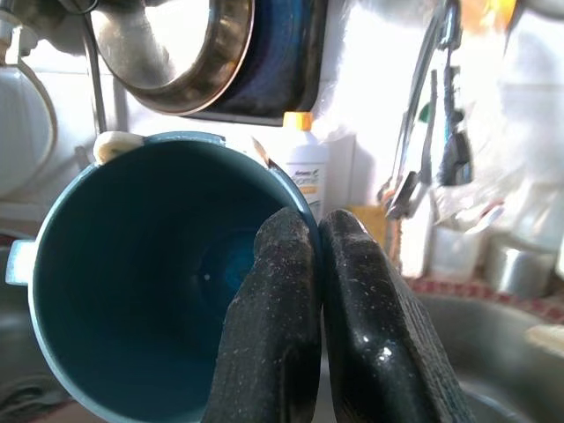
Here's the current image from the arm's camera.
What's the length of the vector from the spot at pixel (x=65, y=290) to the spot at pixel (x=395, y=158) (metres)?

around 0.463 metres

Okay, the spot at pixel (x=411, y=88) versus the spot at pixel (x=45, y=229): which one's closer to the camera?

the spot at pixel (x=45, y=229)

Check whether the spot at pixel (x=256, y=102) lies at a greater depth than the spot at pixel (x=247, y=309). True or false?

true

